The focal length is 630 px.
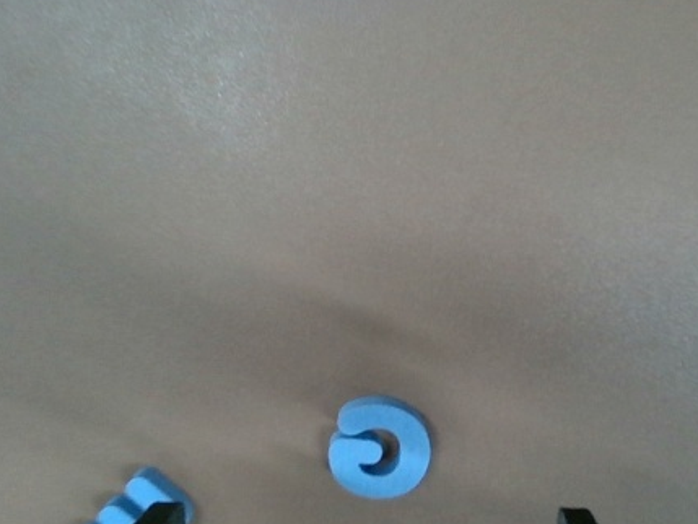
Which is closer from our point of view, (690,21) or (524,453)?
(690,21)

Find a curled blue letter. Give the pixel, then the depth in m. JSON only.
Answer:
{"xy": [379, 445], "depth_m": 0.202}

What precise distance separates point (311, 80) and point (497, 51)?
56 mm

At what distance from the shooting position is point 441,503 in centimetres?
20.8

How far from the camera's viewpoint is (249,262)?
0.661 feet

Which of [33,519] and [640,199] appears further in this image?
[33,519]

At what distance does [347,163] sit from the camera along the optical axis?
19.5 cm

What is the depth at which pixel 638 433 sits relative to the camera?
0.652 ft

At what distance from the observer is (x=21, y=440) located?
8.51 inches

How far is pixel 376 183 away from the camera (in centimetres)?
19.5

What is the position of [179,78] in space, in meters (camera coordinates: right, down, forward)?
(-0.050, -0.054, 0.196)

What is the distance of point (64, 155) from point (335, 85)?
3.36 inches

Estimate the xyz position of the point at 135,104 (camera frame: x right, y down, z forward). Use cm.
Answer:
(-6.3, -4.7, 19.8)

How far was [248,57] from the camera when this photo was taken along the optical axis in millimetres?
193

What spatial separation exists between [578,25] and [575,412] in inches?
4.75

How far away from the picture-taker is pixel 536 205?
19.2cm

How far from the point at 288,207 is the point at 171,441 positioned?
8.7 centimetres
